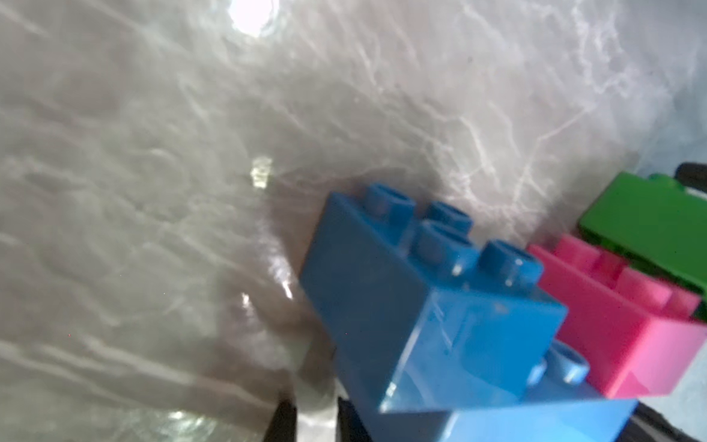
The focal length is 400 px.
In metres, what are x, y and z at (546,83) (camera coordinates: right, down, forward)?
(0.043, -0.029, 0.094)

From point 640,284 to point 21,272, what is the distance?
118 mm

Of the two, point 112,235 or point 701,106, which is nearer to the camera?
point 112,235

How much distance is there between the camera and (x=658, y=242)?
108mm

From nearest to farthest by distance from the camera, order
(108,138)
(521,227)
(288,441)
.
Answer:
(108,138), (288,441), (521,227)

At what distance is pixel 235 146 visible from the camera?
6.6cm

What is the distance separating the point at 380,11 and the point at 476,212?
0.051 metres

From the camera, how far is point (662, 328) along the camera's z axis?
9.2 centimetres

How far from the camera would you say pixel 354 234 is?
2.81 inches

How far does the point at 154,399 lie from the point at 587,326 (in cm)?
9.4

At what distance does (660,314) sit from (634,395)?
2.0 cm

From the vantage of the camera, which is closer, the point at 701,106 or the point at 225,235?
the point at 225,235

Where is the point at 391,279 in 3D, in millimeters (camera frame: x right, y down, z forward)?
(5, 8, 63)

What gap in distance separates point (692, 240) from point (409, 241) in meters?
0.080

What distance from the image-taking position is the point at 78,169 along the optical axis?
0.056 meters

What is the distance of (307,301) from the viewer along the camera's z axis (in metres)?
0.087

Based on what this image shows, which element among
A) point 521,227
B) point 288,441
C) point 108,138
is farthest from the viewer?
point 521,227

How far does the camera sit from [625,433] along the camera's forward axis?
119mm

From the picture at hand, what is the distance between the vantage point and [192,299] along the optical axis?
7.4 cm

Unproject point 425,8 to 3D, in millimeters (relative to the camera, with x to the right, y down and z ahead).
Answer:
(13, -36, 72)

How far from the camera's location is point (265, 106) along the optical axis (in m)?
0.066

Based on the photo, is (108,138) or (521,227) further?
(521,227)
